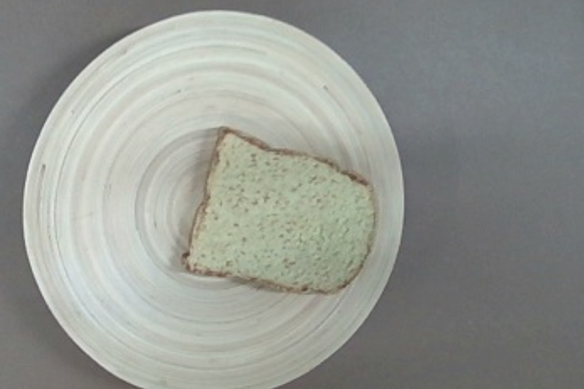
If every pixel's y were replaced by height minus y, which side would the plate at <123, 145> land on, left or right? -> left
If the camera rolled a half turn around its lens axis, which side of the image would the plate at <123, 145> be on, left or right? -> right
